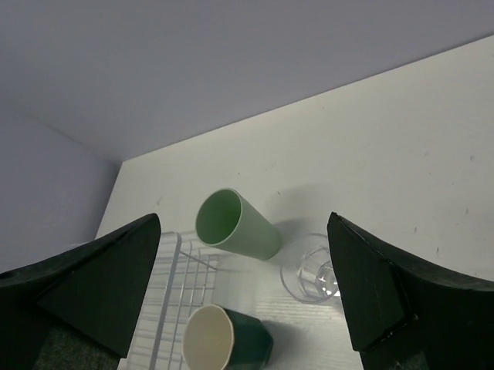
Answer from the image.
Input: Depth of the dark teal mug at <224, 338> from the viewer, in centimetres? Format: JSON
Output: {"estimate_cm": 38}
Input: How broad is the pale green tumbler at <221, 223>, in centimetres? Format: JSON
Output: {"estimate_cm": 7}
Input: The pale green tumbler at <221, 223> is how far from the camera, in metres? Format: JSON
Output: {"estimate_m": 0.48}
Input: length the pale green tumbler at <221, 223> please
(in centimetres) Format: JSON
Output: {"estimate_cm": 14}
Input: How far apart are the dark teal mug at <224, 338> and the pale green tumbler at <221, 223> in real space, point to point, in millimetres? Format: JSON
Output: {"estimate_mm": 169}
